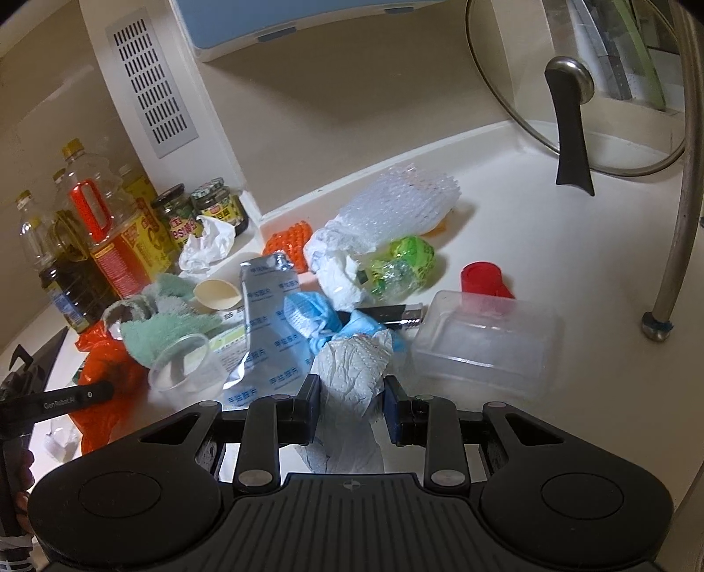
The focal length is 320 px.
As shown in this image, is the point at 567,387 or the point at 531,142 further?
the point at 531,142

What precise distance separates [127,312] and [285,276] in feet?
0.62

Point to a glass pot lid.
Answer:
(572, 88)

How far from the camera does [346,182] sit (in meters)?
0.40

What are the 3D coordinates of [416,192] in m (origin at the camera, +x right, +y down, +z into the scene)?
(0.065, -0.108, 0.300)

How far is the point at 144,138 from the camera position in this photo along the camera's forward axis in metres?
0.44

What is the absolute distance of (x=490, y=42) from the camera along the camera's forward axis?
36.7 centimetres

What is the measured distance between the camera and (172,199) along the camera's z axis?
0.46 metres

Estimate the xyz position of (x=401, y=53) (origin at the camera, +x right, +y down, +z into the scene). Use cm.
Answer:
(6.9, -33.2, 33.9)

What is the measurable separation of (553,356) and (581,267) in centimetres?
10.9

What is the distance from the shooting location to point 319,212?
1.306ft

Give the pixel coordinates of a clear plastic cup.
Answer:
[185,365]

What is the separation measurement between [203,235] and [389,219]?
1.117ft

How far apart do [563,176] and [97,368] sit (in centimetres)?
57.9

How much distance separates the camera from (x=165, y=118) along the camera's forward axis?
440 mm

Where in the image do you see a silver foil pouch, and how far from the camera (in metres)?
(263,317), 0.237 metres

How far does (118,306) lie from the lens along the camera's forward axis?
301mm

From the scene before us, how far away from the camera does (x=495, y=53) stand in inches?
14.95

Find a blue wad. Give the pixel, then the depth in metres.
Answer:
(317, 320), 0.239 metres

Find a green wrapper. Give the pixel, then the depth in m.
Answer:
(400,263), 0.270 m

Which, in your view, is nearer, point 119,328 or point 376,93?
point 119,328

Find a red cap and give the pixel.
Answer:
(484, 279)

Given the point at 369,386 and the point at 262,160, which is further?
the point at 262,160
